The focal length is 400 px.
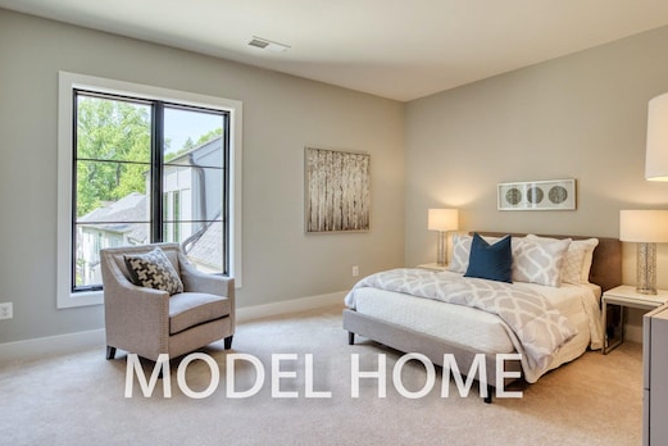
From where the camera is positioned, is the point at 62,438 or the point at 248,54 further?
the point at 248,54

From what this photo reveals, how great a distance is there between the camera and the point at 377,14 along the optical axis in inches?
121

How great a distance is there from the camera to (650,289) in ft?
11.0

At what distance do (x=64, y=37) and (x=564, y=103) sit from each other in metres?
4.56

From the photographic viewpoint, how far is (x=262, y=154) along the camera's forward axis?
4.27 meters

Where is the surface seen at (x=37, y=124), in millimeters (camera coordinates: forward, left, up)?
(3053, 2333, 772)

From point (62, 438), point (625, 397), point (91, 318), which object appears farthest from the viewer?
point (91, 318)

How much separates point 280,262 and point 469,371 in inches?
95.8

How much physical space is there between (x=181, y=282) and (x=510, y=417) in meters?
2.60

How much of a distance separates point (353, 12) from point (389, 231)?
120 inches

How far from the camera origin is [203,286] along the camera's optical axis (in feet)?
11.0

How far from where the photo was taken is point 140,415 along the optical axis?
226 cm

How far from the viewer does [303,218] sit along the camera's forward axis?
462cm

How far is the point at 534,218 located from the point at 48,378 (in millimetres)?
4493

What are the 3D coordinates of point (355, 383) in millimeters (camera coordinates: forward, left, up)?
(2698, -141, -1064)

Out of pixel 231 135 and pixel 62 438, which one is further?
pixel 231 135

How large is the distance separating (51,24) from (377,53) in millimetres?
2781

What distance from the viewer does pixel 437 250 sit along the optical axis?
5.12 m

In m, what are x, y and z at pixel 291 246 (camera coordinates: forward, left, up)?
(4.54, 0.48, -0.27)

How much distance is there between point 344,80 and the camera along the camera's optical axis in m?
4.64

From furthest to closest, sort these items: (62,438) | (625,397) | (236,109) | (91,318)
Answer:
(236,109) → (91,318) → (625,397) → (62,438)

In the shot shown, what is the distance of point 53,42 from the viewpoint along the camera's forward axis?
3080mm

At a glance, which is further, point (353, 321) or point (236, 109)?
point (236, 109)
